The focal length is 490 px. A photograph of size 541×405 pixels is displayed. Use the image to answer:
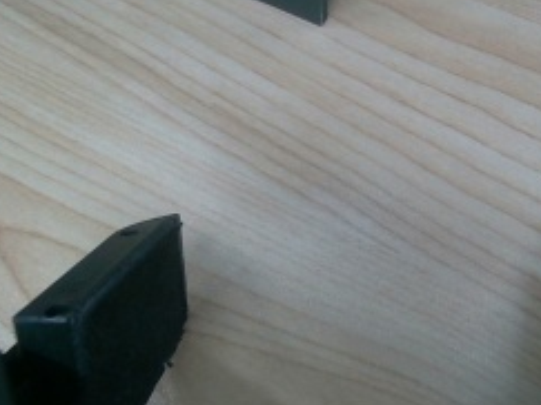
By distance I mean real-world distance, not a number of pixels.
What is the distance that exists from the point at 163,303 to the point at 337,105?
70 mm

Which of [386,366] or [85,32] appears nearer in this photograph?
[386,366]

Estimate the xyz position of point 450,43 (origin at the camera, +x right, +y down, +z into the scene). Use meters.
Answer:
(0.051, -0.045, 0.134)

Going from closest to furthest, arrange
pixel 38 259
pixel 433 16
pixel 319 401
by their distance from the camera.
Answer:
pixel 319 401
pixel 38 259
pixel 433 16

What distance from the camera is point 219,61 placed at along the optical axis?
0.140m

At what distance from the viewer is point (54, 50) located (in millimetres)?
148

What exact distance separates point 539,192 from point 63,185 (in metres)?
0.114

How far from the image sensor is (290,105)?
0.129 meters

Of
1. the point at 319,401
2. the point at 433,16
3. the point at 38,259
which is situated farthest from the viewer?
the point at 433,16

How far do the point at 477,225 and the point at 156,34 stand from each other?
0.105m

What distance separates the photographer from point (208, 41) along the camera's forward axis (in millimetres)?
144

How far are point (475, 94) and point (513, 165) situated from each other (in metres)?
0.024

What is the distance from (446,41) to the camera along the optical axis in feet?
0.442

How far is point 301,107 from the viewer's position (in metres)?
0.128

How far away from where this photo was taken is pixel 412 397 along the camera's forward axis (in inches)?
3.52

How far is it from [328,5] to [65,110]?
0.080 metres

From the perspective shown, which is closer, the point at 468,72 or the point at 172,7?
the point at 468,72

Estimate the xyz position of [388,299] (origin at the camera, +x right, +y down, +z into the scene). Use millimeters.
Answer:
(25, 21, 100)

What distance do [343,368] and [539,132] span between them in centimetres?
7.7

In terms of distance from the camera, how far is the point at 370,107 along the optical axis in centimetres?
12.5

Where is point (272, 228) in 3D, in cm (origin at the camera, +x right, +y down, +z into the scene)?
(0.1, 0.6, 11.1)

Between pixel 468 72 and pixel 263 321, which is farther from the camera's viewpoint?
pixel 468 72

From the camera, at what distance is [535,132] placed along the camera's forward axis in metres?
0.116
